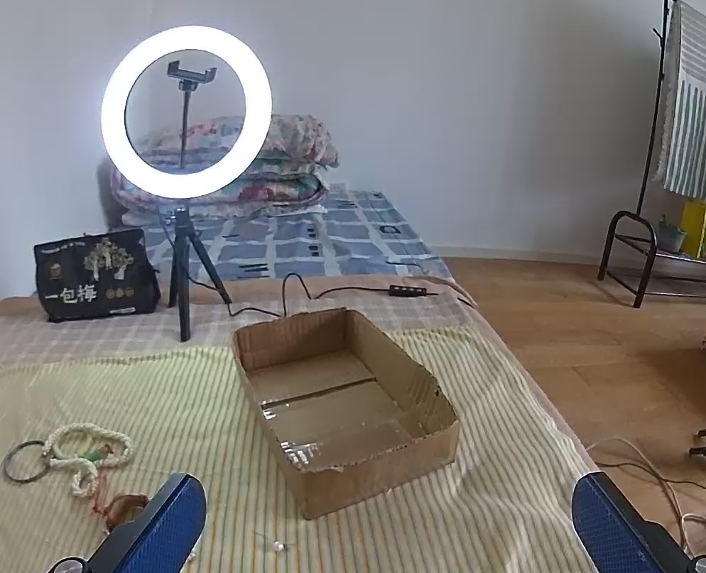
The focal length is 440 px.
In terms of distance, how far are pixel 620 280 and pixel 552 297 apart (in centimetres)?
45.5

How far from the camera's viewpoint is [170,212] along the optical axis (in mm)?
1328

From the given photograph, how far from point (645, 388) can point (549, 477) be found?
0.968 m

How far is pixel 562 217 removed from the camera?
6.627 feet

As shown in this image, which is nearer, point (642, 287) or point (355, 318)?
point (355, 318)

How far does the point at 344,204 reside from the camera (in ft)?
5.185

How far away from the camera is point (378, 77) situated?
1713mm

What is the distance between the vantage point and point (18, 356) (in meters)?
0.559

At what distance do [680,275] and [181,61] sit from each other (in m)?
2.535

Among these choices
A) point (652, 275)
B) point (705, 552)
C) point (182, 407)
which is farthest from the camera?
point (652, 275)

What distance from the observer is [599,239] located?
6.820 feet

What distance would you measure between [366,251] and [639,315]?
1.263 metres

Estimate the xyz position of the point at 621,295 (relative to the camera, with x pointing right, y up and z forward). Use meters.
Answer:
(1.226, -0.003, 1.738)

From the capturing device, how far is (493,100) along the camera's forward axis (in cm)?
178.1

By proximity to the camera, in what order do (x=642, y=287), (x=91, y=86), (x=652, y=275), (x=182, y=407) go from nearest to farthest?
(x=182, y=407)
(x=91, y=86)
(x=642, y=287)
(x=652, y=275)

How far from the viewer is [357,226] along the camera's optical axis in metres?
1.328

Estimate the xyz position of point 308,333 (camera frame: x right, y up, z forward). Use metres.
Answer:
(-0.058, -0.060, 0.568)

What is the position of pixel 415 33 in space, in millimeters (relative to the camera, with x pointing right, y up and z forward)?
(239, 1099, 1644)

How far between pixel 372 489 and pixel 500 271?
1.708m

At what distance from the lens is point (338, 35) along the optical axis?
1624mm

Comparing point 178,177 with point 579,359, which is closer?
point 178,177

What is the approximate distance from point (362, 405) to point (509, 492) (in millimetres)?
194

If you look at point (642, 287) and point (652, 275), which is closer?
point (642, 287)
